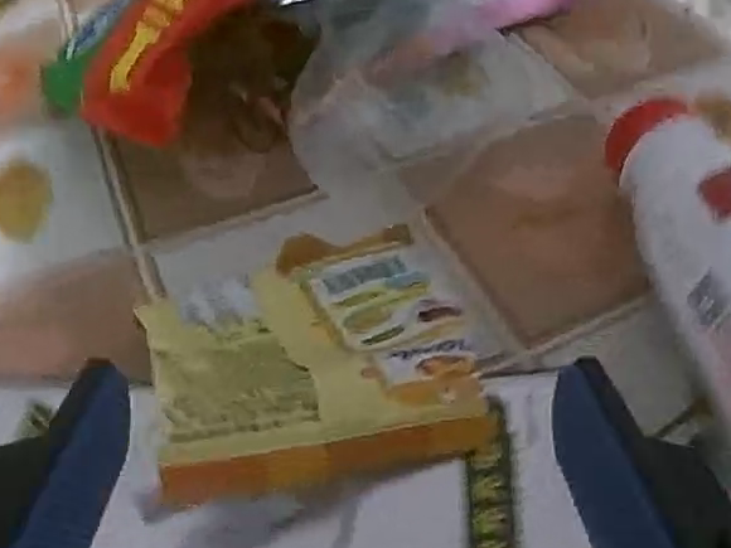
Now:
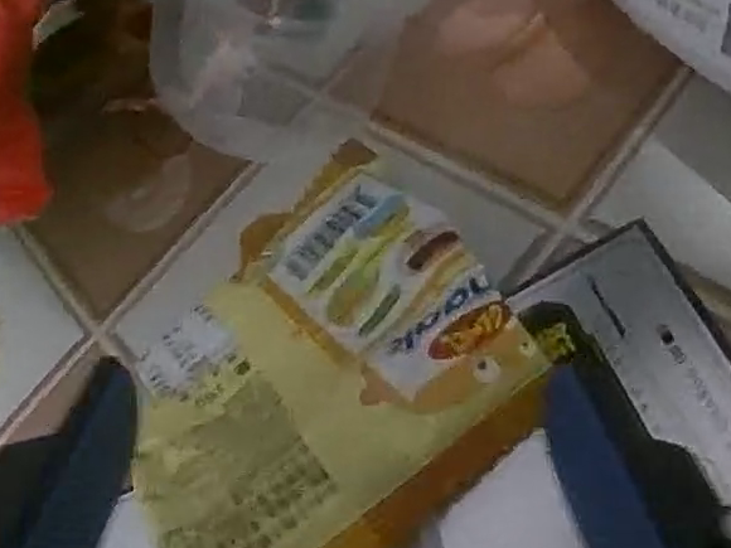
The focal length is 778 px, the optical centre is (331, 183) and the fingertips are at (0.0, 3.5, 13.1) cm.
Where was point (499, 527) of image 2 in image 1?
[401, 522]
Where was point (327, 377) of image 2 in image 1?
[333, 355]
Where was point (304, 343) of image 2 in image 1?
[319, 331]
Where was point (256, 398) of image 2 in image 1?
[266, 352]
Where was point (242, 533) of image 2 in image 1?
[241, 415]
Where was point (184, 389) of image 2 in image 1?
[210, 325]
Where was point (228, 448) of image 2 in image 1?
[234, 372]
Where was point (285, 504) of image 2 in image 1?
[279, 410]
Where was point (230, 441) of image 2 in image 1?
[237, 369]
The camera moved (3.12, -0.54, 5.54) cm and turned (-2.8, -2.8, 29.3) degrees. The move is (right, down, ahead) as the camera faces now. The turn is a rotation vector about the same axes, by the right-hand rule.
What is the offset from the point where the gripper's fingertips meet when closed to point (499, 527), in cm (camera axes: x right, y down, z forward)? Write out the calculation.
Match in image 1: (401, 522)
Lens distortion: large, but it has little effect on this depth
With the camera's turn undone = (401, 522) rotated by (2.8, 2.8, -29.3) degrees = (583, 397)
Disparity in y = 397 − 527 = -130 px
Pixels from centre = 397 − 183 = 214 px
Depth = (focal length × move down − pixels from centre × move ahead) ÷ disparity = (778 × (-0.54) − 214 × 5.54) ÷ (-130) = (-420.12 − 1185.56) ÷ (-130) = -1605.68 ÷ (-130) = 12.4 cm
Right of the camera ≈ 2.9 cm
Down from the camera ≈ 6.0 cm
Offset = (right, down, depth) − fingertips = (2.9, 6.0, 12.4) − (0.0, 3.5, 13.1) = (2.9, 2.5, -0.7) cm
Is that point where the fingertips would close? no
